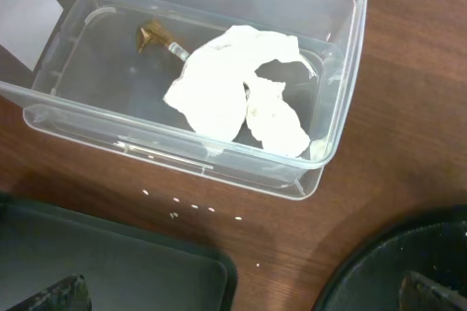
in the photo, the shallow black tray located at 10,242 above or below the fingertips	Above
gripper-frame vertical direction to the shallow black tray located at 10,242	Down
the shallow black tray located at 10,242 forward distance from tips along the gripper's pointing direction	7.2 in
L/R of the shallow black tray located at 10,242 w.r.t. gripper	Left
